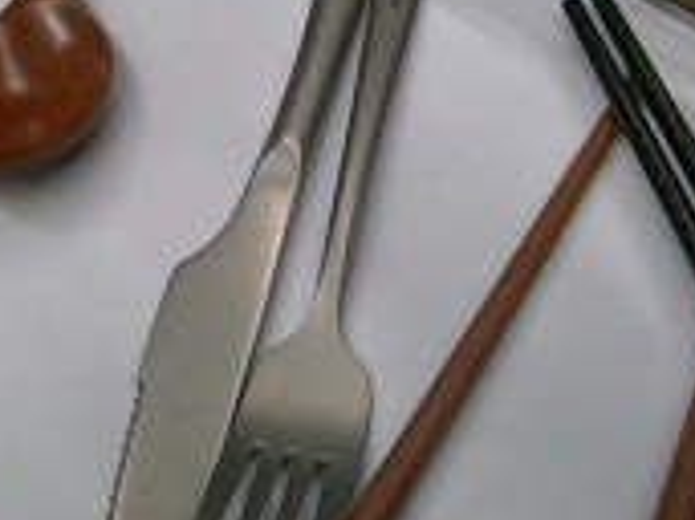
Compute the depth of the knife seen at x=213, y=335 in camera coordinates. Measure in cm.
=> 16.9 cm
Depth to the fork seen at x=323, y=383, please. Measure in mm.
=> 165 mm
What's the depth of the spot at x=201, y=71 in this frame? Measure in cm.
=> 21.5 cm
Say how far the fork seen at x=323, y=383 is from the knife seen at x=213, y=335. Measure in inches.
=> 0.9 in
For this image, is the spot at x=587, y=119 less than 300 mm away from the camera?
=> Yes
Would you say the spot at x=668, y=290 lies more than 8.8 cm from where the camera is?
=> Yes
